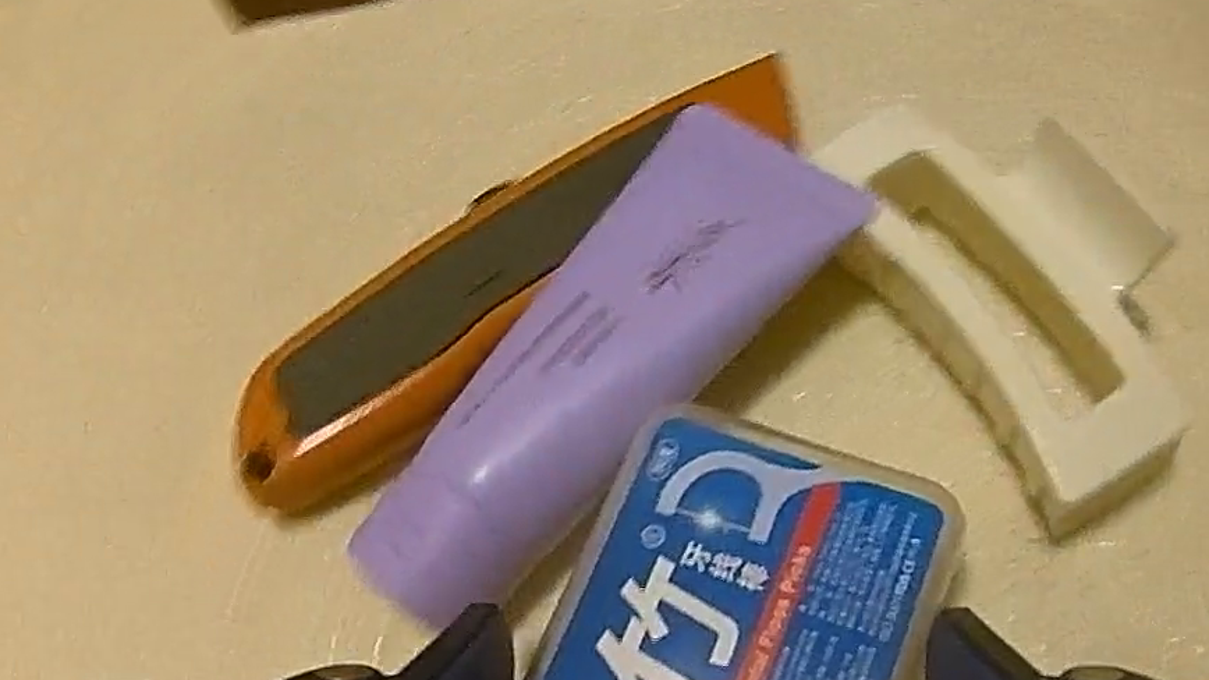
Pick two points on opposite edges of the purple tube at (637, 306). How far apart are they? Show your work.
Physical size ≈ 11.1 cm
Edge pixels: (371, 583), (789, 150)
Apparent size = √((789 − 371)² + (583 − 150)²) = 602 px
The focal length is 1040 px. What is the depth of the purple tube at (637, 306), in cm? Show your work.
Distance = focal length × physical size / apparent size = 1040 × 11.1 / 602 = 19.2 cm
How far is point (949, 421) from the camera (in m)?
0.198
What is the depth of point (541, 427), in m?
0.172
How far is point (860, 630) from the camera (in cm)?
12.7
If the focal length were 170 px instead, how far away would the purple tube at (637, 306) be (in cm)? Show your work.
Distance = focal length × physical size / apparent size = 170 × 11.1 / 602 = 3.1 cm
